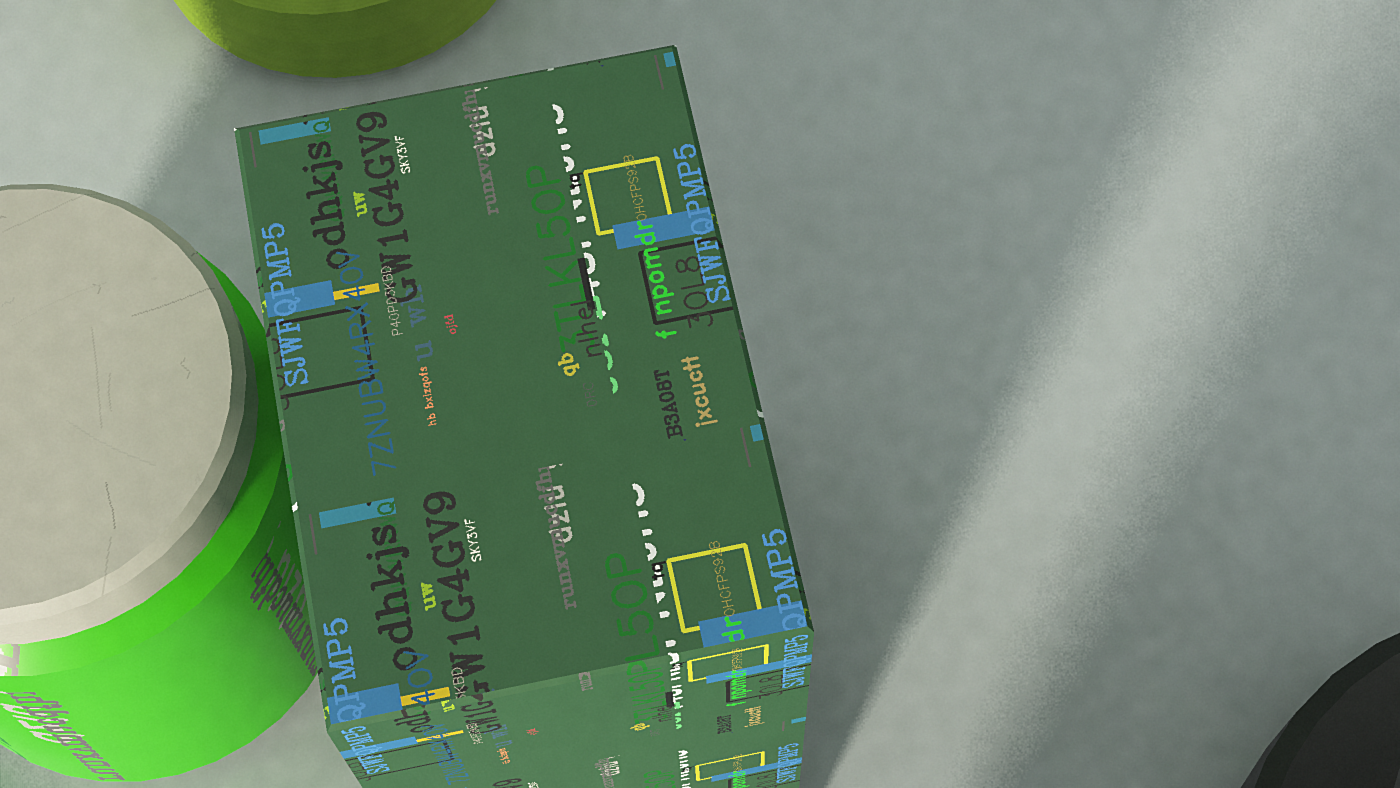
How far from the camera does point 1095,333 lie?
51.6 centimetres

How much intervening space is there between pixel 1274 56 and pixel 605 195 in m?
0.24

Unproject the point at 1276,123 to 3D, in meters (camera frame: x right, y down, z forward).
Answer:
(0.127, -0.060, 0.534)

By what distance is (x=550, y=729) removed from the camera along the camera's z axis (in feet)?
1.15

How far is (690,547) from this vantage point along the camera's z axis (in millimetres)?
337

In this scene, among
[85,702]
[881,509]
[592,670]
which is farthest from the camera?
[881,509]

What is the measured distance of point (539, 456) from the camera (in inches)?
13.49

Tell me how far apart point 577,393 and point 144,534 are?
0.09 metres

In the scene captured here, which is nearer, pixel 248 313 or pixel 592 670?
pixel 592 670

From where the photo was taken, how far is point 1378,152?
53.1 centimetres

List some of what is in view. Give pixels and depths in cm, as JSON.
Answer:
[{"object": "box", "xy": [527, 439], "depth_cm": 34.4}]

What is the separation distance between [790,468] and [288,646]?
4.41 inches

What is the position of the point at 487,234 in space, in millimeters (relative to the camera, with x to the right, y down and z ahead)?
(-31, -23, 356)

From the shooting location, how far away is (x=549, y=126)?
362 mm

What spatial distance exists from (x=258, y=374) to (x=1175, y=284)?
20.5 centimetres

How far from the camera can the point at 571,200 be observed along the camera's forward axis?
35.8 centimetres

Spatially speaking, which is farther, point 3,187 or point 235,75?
point 235,75

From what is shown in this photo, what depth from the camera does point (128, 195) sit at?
532 millimetres
